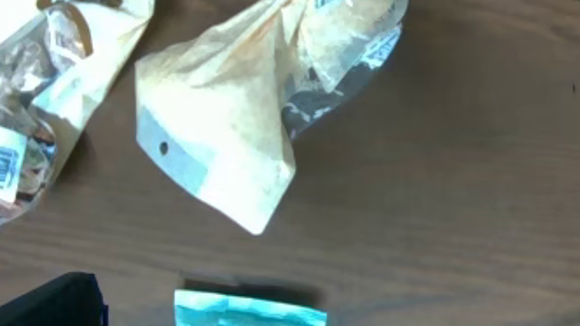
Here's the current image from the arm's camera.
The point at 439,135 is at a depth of 37.0 centimetres.
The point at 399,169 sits 36.6 centimetres from the camera.
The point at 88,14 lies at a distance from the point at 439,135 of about 23.2 centimetres.
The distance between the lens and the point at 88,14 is 35.4 centimetres.
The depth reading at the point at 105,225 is 36.8 centimetres.
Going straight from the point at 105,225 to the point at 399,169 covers 18.4 centimetres.
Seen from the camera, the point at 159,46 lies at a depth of 39.3 centimetres.
